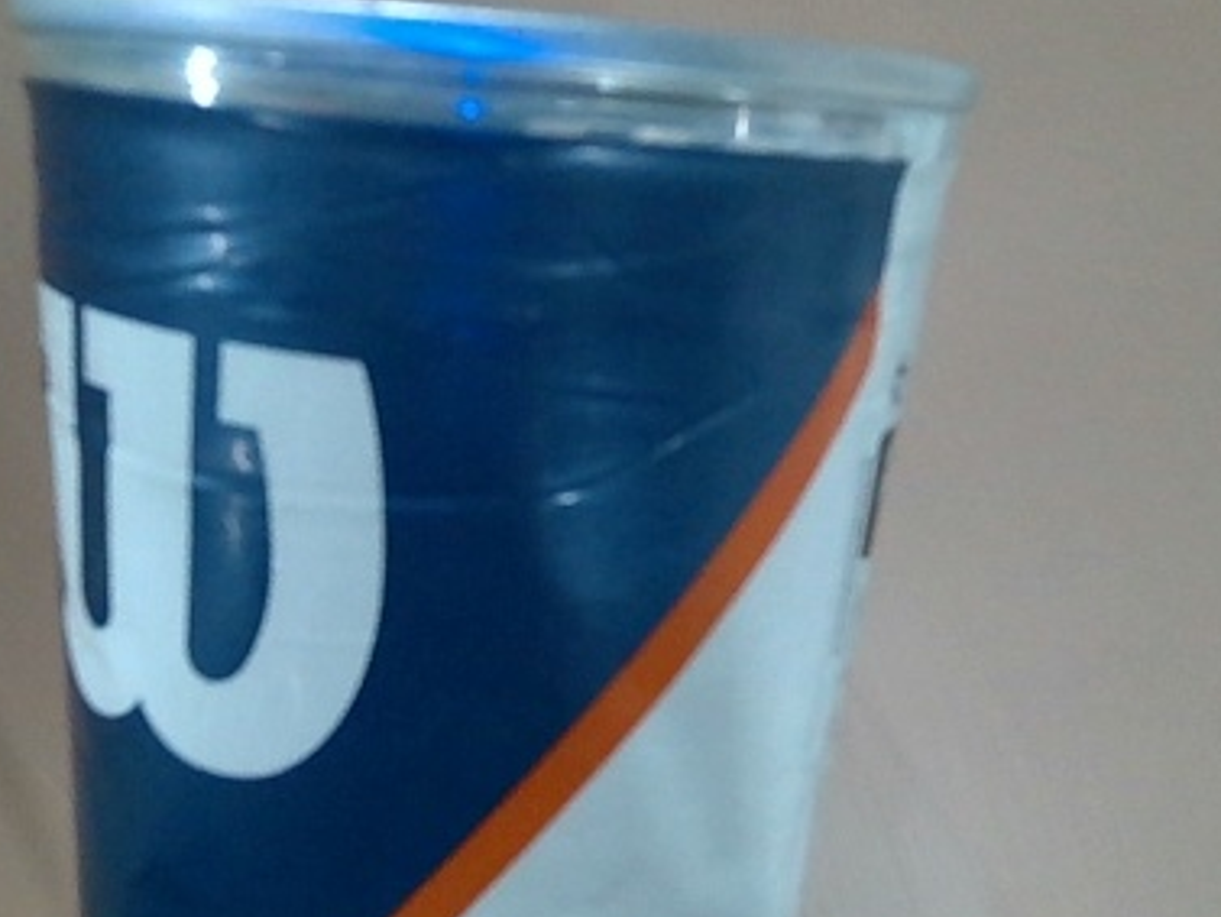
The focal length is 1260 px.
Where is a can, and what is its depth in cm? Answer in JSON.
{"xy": [477, 338], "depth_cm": 8.3}
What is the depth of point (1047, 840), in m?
0.270
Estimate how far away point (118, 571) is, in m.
0.095
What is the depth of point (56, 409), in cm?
9.8
